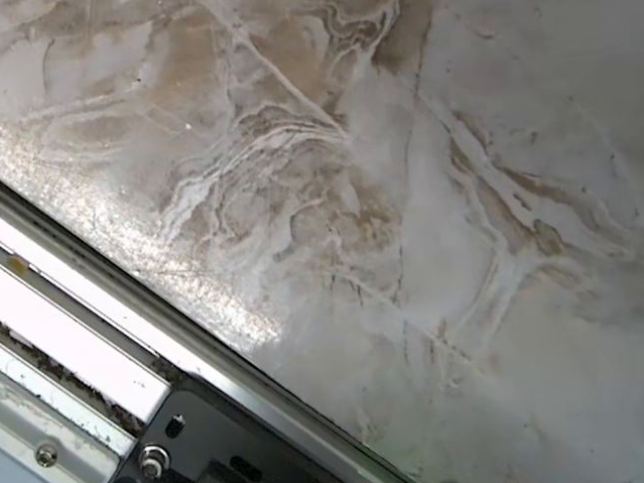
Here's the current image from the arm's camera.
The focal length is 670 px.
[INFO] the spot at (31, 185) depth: 269 mm
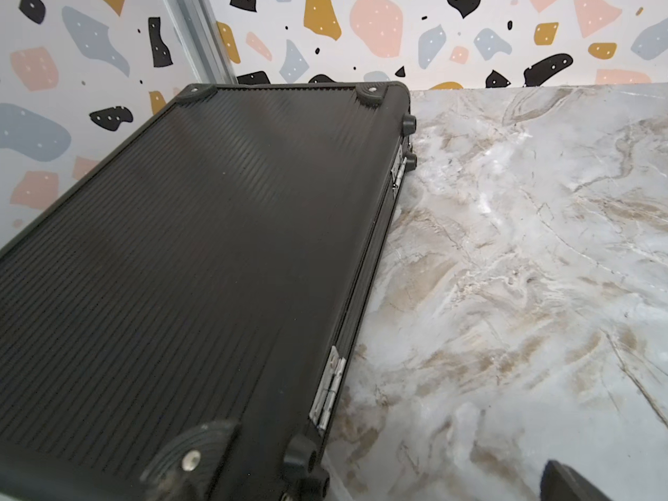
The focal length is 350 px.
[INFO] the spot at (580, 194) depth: 251 mm
